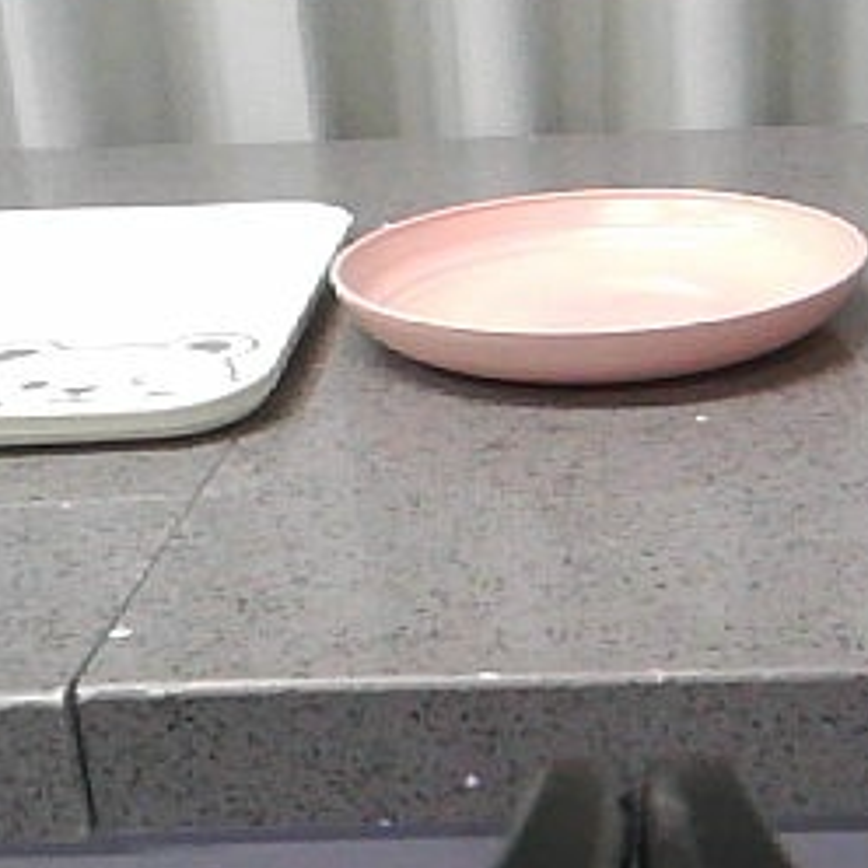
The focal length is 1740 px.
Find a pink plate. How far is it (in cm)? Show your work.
Location: (551, 288)
Opposite edges: (334, 287), (852, 287)
Span in the image = 852 − 334 = 518 px
Physical span ≈ 18.4 cm
Distance from the camera = focal length × physical span ÷ span in the image = 1740 × 18.4 ÷ 518 = 61.8 cm
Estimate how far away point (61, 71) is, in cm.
99.4
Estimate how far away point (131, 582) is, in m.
0.453
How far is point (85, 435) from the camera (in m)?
0.542
